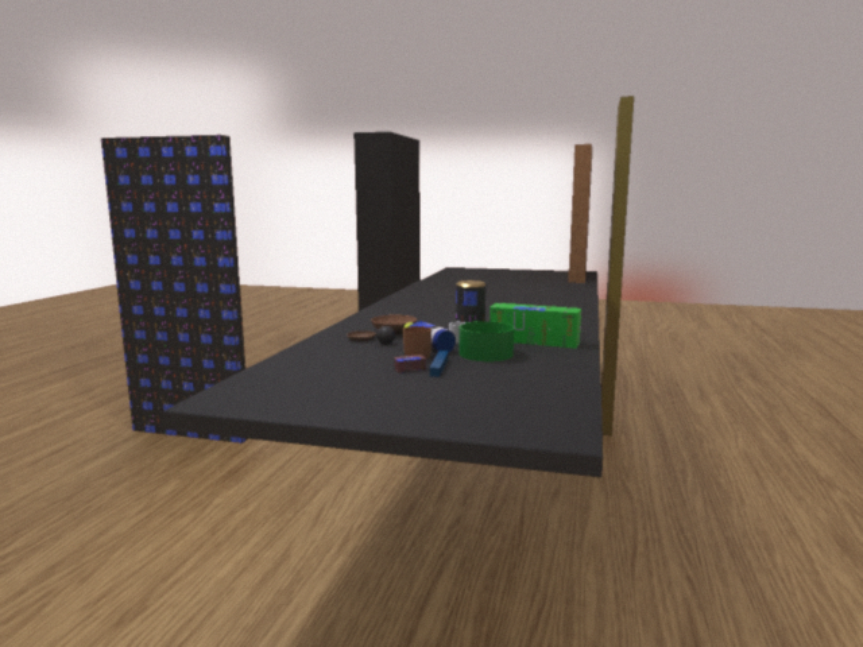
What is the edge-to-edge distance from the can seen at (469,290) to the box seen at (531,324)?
2 cm.
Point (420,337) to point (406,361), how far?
9 cm.
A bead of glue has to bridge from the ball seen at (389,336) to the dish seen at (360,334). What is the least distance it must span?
2 cm.
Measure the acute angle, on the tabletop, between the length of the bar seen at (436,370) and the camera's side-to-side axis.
81°.
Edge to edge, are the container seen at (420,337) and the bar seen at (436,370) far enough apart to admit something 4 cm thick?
No.
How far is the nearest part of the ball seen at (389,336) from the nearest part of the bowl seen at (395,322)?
4 cm.
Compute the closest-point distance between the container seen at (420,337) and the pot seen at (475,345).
6 cm.
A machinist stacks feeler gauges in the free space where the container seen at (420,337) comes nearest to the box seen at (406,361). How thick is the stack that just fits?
4 cm.
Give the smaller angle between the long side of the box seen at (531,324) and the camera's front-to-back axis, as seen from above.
69°.
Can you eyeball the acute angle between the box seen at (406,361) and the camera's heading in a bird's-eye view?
67°.
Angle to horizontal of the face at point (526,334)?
90°.
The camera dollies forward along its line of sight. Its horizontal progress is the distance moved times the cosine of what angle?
12°.
